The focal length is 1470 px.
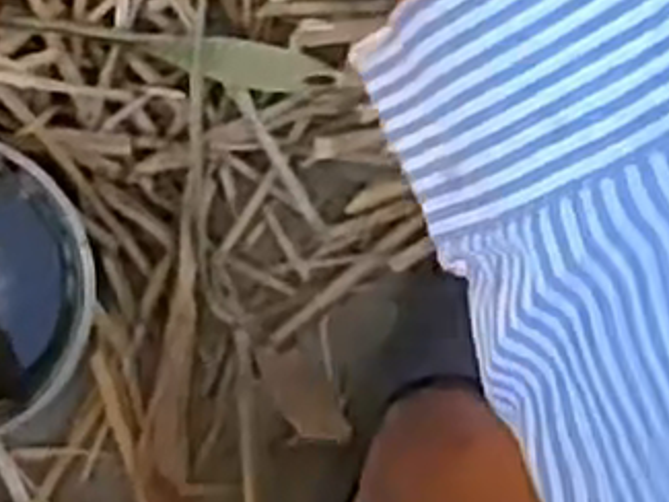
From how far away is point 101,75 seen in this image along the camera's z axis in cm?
80.4

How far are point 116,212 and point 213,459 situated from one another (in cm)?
15.3

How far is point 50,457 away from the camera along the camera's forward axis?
81.8 cm

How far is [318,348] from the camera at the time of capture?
2.802ft

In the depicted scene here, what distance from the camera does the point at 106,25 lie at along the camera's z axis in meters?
0.79

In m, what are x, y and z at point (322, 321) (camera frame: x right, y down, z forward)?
(-0.008, 0.040, 0.853)

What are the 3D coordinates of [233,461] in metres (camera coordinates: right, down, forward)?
(-0.059, 0.120, 0.849)

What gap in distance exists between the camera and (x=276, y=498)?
0.86 metres

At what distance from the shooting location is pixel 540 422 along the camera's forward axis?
0.37 meters

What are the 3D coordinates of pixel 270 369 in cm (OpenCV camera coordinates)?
(-3.8, 6.8, 85.5)

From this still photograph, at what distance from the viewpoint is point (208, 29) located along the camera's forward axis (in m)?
0.83

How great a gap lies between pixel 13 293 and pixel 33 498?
11.4cm

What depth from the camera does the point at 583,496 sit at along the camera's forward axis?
365 mm

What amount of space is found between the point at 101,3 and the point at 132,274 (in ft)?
0.50

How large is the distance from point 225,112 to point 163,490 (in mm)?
214

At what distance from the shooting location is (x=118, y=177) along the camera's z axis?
0.80 m
